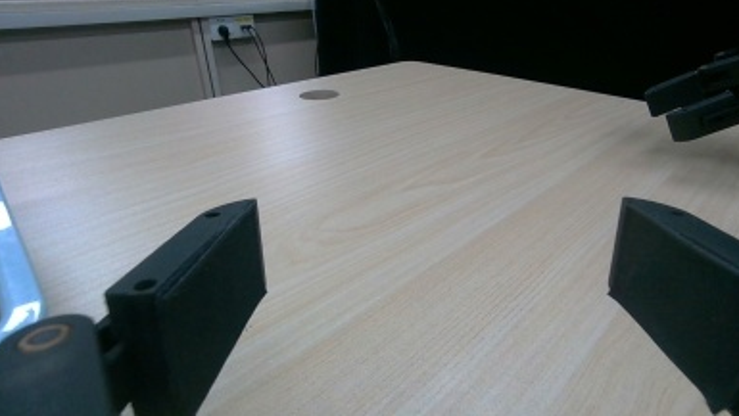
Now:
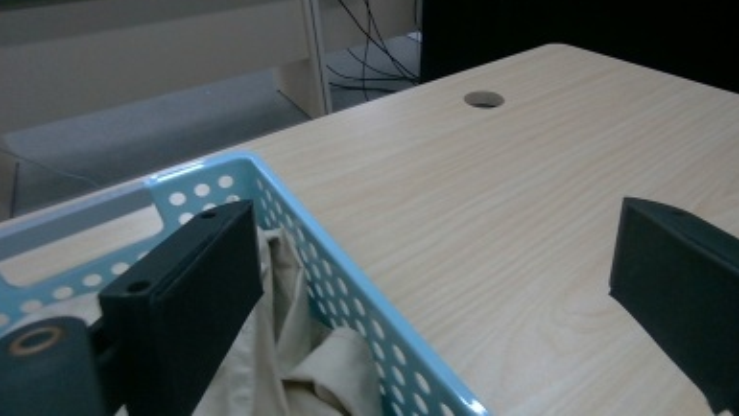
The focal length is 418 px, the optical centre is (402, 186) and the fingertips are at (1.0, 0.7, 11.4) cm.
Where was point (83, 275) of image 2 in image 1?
out of view
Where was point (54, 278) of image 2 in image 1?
out of view
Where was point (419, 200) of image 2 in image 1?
[209, 161]
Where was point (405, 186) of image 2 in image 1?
[201, 152]
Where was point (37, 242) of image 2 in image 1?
out of view
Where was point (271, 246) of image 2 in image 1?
out of view
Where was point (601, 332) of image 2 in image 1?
[349, 242]
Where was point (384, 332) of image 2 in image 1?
out of view
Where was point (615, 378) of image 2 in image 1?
[344, 276]
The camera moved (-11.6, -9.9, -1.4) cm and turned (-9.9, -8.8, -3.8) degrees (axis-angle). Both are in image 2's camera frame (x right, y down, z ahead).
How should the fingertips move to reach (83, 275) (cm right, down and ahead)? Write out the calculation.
In image 1: out of view, so can't triangulate
Estimated depth ≈ 24.3 cm
Right of the camera ≈ -18.8 cm
Down from the camera ≈ 5.2 cm
Offset = (right, down, depth) − fingertips = (-18.8, 5.2, 24.3) − (1.0, 0.7, 11.4) = (-19.8, 4.5, 12.9) cm
Would closing now pinch that exact spot? no
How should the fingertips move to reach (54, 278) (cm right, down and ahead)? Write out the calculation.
In image 1: out of view, so can't triangulate
Estimated depth ≈ 23.6 cm
Right of the camera ≈ -19.9 cm
Down from the camera ≈ 5.3 cm
Offset = (right, down, depth) − fingertips = (-19.9, 5.3, 23.6) − (1.0, 0.7, 11.4) = (-20.9, 4.6, 12.2) cm
Would closing now pinch that exact spot? no
